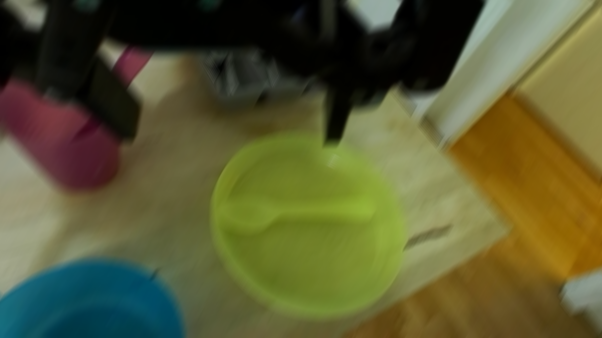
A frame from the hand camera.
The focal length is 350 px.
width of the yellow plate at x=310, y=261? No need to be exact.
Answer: 183 mm
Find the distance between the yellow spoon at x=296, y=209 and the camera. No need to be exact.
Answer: 329 mm
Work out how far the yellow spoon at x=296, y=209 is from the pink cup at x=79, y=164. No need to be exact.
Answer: 182 mm
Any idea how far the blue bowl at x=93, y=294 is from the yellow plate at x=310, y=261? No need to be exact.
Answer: 171 mm
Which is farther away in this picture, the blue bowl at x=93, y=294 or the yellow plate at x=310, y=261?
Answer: the yellow plate
